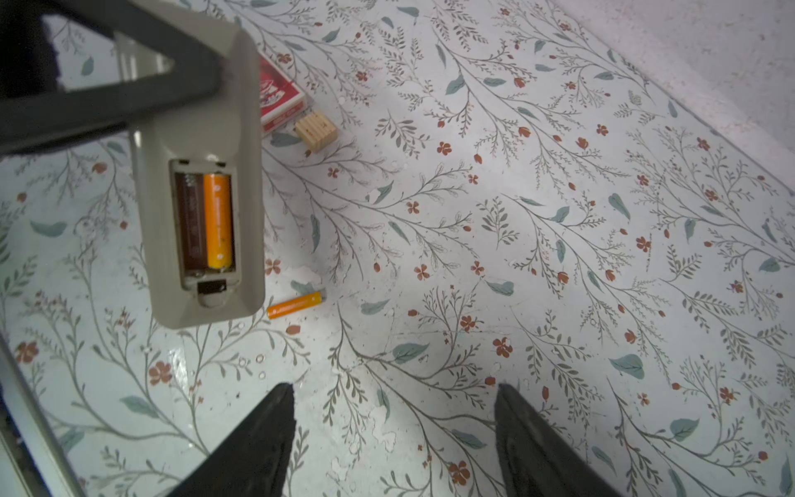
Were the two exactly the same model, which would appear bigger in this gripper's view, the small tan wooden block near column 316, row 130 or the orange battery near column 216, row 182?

The orange battery

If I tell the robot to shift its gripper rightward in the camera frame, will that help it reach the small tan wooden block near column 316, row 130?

No

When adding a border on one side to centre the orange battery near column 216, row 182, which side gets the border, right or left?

Left

